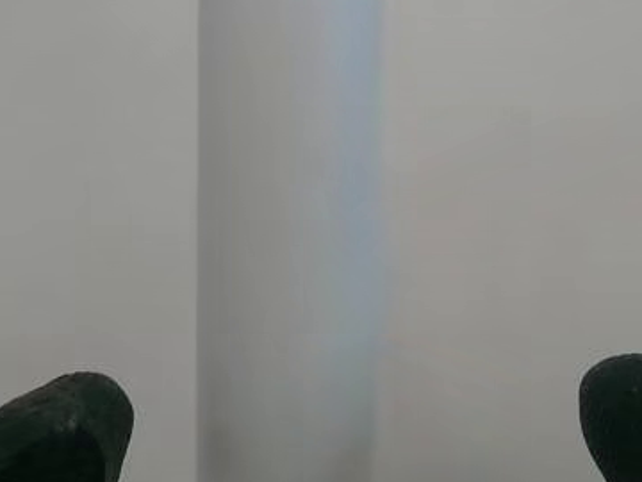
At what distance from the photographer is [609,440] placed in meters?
0.09

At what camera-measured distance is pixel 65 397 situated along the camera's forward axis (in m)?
0.08

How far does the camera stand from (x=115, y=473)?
0.09 metres

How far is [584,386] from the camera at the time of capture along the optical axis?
0.10m

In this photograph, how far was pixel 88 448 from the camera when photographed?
7.9 centimetres
